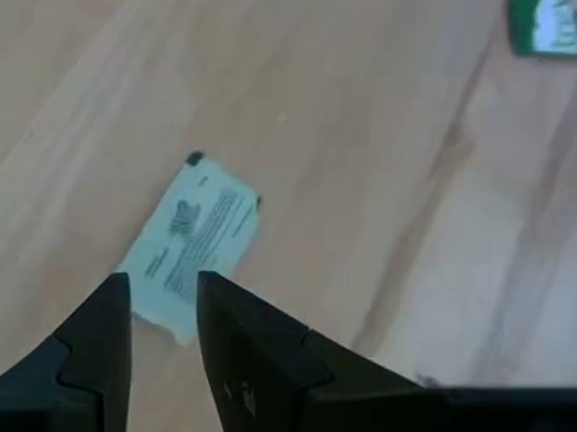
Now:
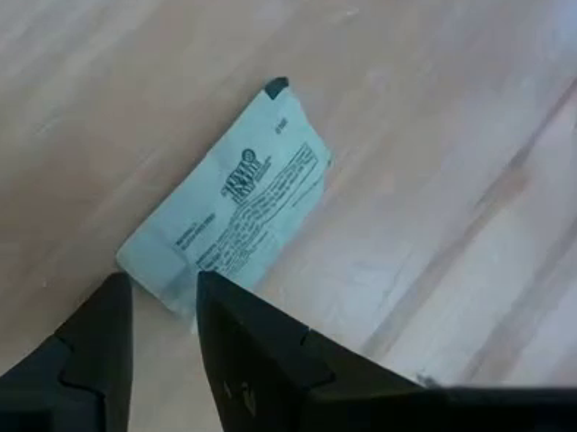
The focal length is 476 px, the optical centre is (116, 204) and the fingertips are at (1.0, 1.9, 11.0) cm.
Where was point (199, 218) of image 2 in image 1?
[158, 252]
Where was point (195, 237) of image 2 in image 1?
[159, 266]
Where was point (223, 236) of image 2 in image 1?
[179, 263]
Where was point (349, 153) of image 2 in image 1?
[275, 188]
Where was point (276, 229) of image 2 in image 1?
[224, 252]
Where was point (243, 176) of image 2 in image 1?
[183, 219]
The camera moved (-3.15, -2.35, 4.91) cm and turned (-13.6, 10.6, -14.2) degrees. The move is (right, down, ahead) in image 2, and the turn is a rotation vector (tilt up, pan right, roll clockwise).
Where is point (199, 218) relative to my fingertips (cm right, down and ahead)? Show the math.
In image 1: (158, 252)
Lens distortion: small
With the camera's turn undone = (158, 252) rotated by (13.6, -10.6, 14.2) degrees = (71, 137)
Disparity in x = 71 - 199 = -128 px
Pixels from centre = 71 - 116 = -45 px
Depth = (focal length * move right - pixels from centre * move ahead) / disparity = (476 * (-3.15) - (-45) * 4.91) / (-128) = (-1499.4 - (-220.95)) / (-128) = -1278.45 / (-128) = 10.0 cm
Right of the camera = (x - centre x) * depth / focal length = (199 - 116) * 10.0 / 476 = 1.7 cm
Down from the camera = (y - centre y) * depth / focal length = (218 - 204) * 10.0 / 476 = 0.3 cm
From the fingertips = (right, down, depth) - fingertips = (1.7, 0.3, 10.0) - (1.0, 1.9, 11.0) = (0.7, -1.6, -1.0) cm
Between the fingers? no
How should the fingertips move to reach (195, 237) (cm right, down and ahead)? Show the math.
In image 1: (159, 266)
Lens distortion: small
With the camera's turn undone = (159, 266) rotated by (13.6, -10.6, 14.2) degrees = (69, 151)
Disparity in x = 69 - 195 = -126 px
Pixels from centre = 69 - 116 = -47 px
Depth = (focal length * move right - pixels from centre * move ahead) / disparity = (476 * (-3.15) - (-47) * 4.91) / (-126) = (-1499.4 - (-230.77)) / (-126) = -1268.63 / (-126) = 10.1 cm
Right of the camera = (x - centre x) * depth / focal length = (195 - 116) * 10.1 / 476 = 1.7 cm
Down from the camera = (y - centre y) * depth / focal length = (237 - 204) * 10.1 / 476 = 0.7 cm
From the fingertips = (right, down, depth) - fingertips = (1.7, 0.7, 10.1) - (1.0, 1.9, 11.0) = (0.7, -1.2, -0.9) cm
Between the fingers? maybe
